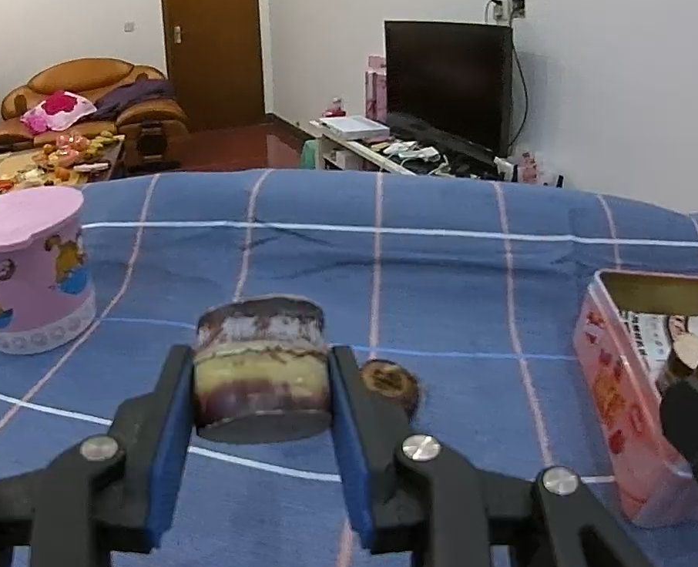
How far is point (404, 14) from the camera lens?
2.004 meters

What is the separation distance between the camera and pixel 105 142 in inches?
76.76

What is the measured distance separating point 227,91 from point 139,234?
4.093 meters

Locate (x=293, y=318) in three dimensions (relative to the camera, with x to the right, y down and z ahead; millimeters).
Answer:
(-13, 8, 108)

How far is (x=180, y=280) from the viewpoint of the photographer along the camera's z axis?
31.5 centimetres

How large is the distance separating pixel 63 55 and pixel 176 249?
158.74 inches

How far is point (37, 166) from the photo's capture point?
5.188 ft

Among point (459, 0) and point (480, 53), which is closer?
point (480, 53)

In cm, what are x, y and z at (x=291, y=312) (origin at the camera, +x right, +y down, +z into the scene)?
(-1.3, 0.7, 10.9)

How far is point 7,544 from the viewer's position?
5.7 cm

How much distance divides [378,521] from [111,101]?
11.608 ft

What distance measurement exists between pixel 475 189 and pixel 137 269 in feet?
0.837

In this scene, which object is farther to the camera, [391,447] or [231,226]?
[231,226]

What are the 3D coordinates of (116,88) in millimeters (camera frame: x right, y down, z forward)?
(-1704, -1463, 3002)

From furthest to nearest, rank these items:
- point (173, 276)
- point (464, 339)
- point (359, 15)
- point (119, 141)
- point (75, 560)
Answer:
1. point (359, 15)
2. point (119, 141)
3. point (173, 276)
4. point (464, 339)
5. point (75, 560)

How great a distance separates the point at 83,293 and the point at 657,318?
38.5 centimetres

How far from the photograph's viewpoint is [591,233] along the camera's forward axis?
31.0 centimetres

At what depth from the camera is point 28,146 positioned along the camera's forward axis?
7.822ft

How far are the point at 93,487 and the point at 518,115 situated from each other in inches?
68.21

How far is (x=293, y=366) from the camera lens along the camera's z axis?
101 millimetres

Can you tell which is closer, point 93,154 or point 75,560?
point 75,560

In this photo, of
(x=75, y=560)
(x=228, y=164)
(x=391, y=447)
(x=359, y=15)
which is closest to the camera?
(x=75, y=560)

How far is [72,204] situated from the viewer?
248 millimetres
